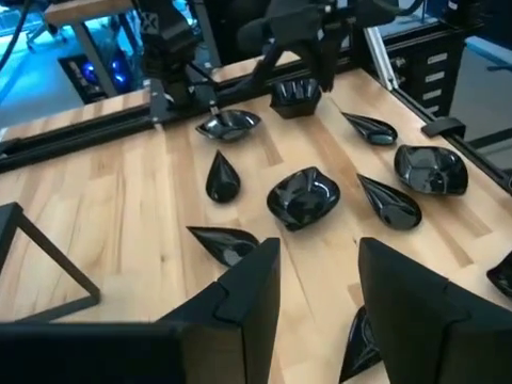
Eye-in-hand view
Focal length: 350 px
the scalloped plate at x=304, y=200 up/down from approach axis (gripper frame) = 9.3 centimetres down
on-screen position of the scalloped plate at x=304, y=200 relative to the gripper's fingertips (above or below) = above
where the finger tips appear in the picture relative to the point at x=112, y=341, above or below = above
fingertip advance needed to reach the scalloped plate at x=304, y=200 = 29.5 centimetres
